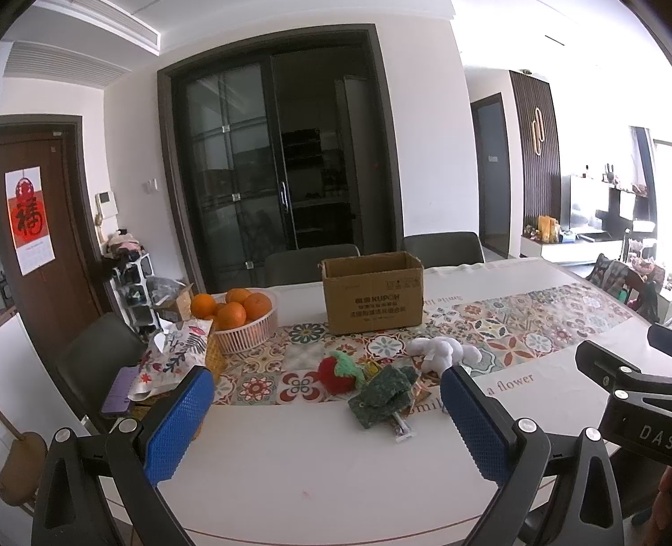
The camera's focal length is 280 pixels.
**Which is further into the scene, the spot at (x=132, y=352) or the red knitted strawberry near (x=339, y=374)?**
spot at (x=132, y=352)

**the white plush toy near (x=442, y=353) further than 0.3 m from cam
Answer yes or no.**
yes

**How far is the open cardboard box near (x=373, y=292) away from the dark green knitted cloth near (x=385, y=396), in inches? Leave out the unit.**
10.5

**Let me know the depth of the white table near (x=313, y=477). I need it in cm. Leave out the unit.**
30.6

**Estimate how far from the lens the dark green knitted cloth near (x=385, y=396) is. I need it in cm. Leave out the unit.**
39.1

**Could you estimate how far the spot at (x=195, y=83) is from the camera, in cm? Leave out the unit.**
143.8

